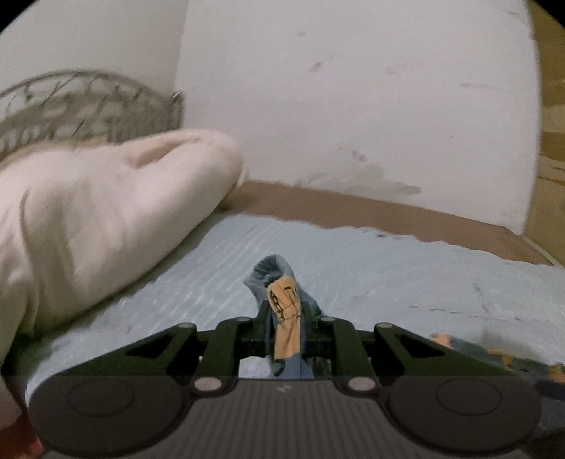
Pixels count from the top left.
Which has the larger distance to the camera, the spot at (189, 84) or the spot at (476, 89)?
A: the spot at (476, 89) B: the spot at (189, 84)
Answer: B
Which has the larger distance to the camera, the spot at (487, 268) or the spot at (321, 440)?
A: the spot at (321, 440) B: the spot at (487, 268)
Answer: B
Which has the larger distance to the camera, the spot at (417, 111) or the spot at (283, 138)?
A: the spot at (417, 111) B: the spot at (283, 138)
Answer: B
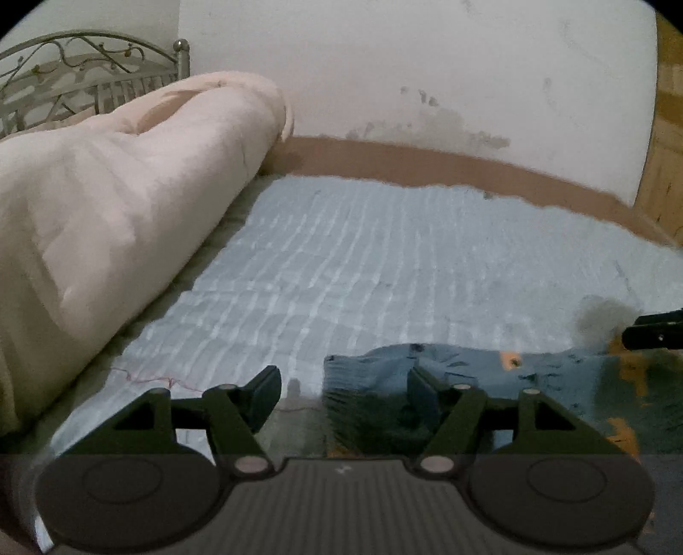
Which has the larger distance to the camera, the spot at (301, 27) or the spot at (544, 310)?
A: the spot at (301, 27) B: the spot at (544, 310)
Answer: A
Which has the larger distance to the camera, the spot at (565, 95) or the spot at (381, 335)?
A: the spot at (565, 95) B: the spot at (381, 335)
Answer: A
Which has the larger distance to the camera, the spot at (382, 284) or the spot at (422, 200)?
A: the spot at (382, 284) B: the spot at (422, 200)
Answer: B
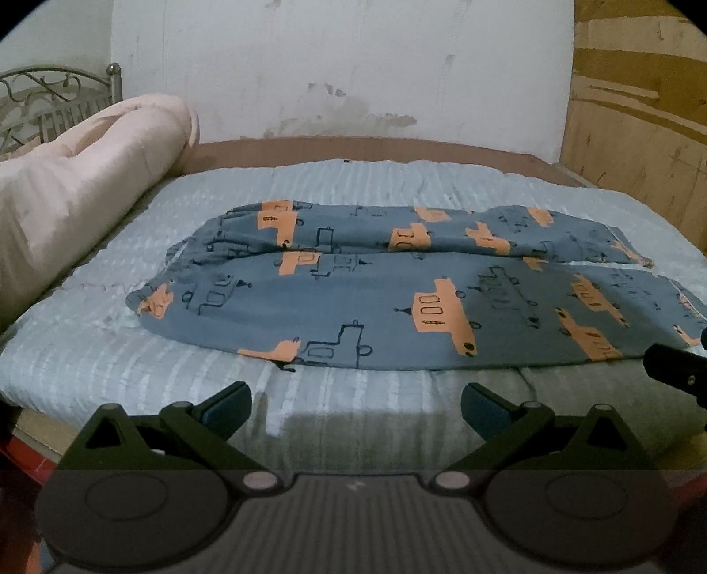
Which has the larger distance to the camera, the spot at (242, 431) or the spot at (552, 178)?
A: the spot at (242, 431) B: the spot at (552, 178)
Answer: B
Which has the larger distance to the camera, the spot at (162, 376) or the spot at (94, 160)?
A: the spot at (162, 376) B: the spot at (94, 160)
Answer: B
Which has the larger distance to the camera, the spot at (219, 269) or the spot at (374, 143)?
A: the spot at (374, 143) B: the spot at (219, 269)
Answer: A
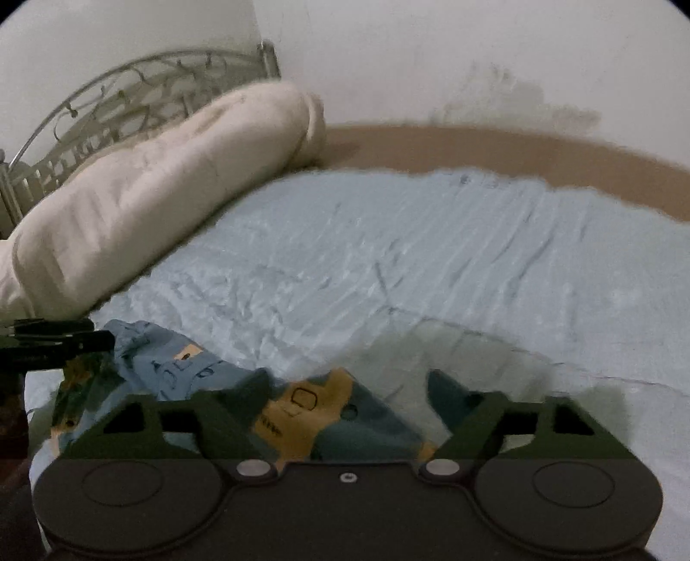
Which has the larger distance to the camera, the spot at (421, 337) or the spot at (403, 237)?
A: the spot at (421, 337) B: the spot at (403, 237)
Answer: B
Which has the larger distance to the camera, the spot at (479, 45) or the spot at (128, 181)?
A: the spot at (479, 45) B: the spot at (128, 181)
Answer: A
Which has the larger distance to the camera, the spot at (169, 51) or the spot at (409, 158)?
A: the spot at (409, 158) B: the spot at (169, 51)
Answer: B
